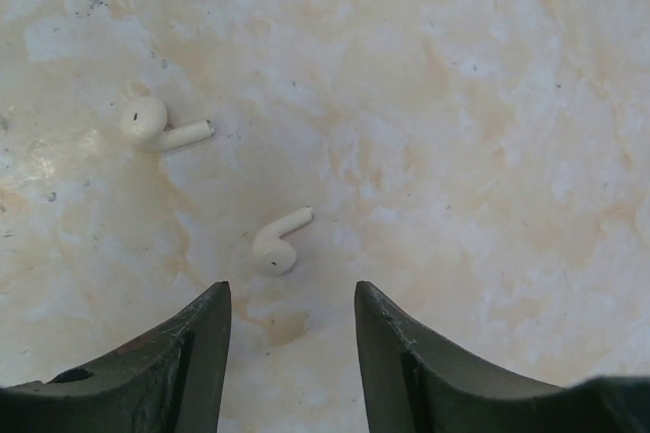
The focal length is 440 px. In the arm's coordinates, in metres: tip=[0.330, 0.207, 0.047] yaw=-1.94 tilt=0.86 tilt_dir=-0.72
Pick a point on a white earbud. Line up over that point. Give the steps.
White earbud: at (273, 252)
Spot straight below the gripper: (265, 277)
Offset right in the image ~ 0.003 m
Offset up in the image ~ 0.011 m
Image right, in the arm's axes = (cos(yaw), sin(yaw)) = (cos(-1.94), sin(-1.94)) = (-0.361, -0.933)
Image up, in the arm's axes = (-sin(yaw), cos(yaw)) = (0.933, -0.361)
Move = offset right * image right + offset up * image up = 0.003 * (-0.361, -0.933) + 0.011 * (0.933, -0.361) = (0.009, -0.007) m
Target = tip + move = (0.330, 0.207) + (0.009, -0.007) = (0.339, 0.200) m
Distance to move = sqrt(0.009**2 + (-0.007)**2) = 0.011 m
Lined up before the move (within 0.02 m)? 0.011 < 0.02, so yes
